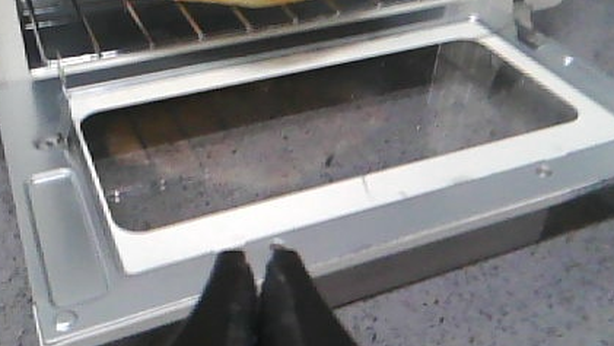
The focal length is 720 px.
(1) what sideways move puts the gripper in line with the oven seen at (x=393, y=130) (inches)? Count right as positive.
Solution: +2.9
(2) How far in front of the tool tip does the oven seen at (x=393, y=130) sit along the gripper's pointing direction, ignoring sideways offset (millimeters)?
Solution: 253
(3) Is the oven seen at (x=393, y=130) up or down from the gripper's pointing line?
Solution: down
